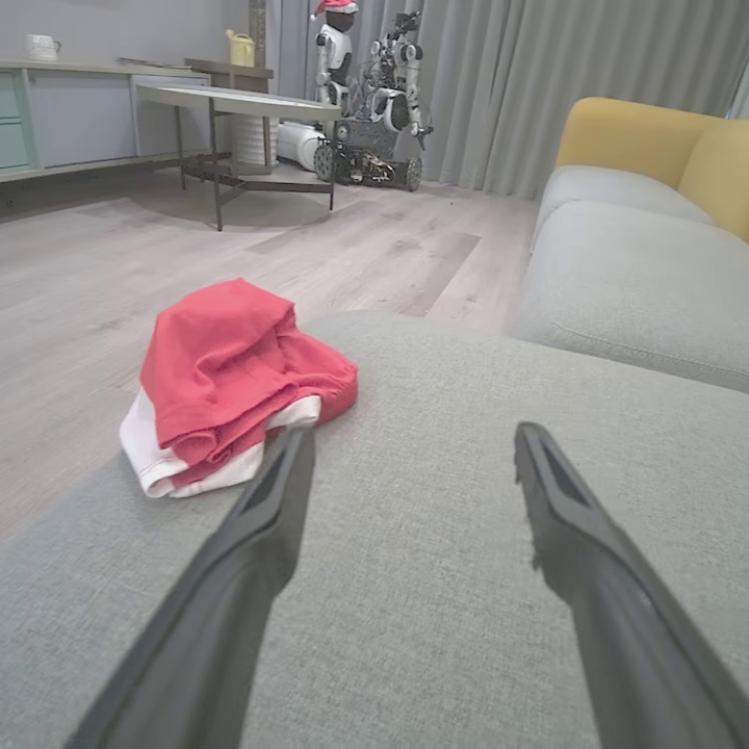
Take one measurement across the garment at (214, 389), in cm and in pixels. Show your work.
Physical size ≈ 15.5 cm
Edges: (124, 454), (299, 329)
Apparent size = √((299 - 124)² + (454 - 329)²) = 215 px
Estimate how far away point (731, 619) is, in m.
0.249
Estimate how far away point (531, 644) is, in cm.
23.2
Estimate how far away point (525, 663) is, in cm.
22.5
